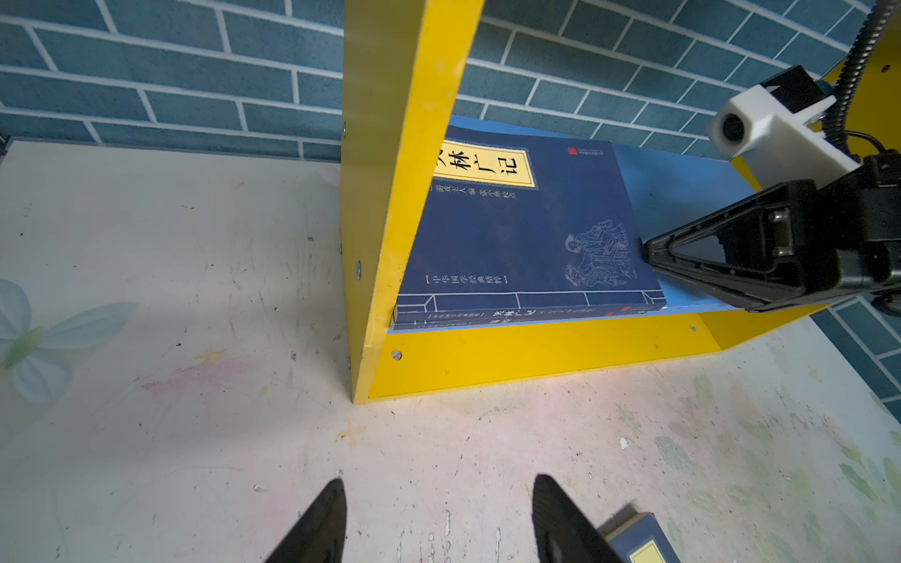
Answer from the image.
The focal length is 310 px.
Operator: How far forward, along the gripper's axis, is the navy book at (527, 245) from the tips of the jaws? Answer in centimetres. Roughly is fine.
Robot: Roughly 13 centimetres
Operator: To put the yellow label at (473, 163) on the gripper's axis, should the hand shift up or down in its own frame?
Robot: Up
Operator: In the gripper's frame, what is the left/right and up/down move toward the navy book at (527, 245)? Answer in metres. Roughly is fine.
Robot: 0.06 metres right, 0.03 metres up
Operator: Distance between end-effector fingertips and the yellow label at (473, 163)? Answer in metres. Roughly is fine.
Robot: Roughly 0.18 metres
